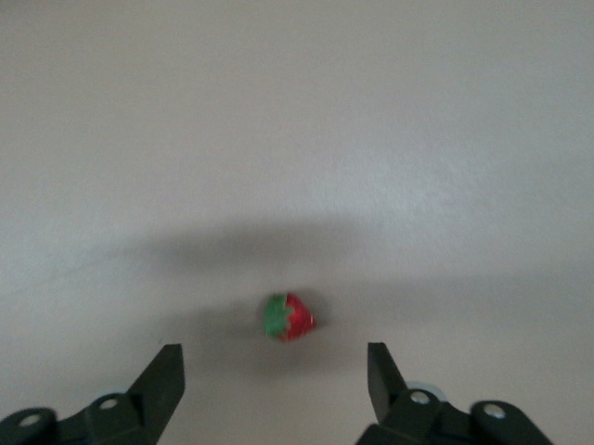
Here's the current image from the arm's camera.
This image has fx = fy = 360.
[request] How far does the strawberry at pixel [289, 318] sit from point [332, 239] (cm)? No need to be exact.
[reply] The distance is about 6cm.
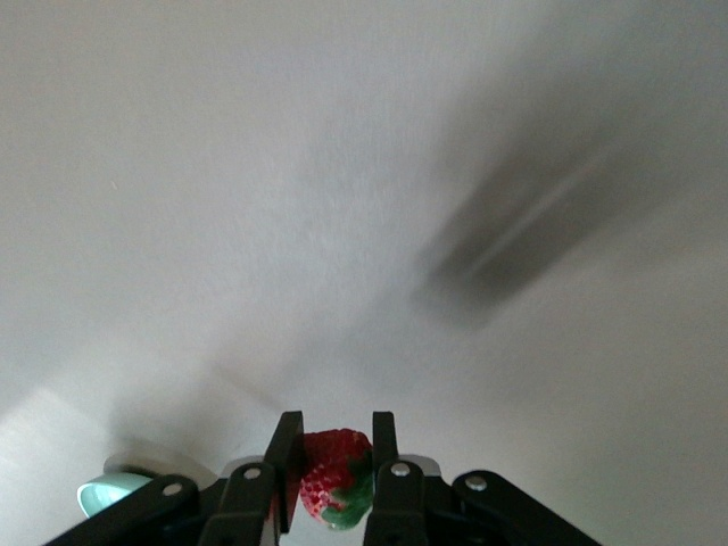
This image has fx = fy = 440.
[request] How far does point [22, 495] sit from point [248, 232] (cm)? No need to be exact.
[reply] The distance is about 64cm.
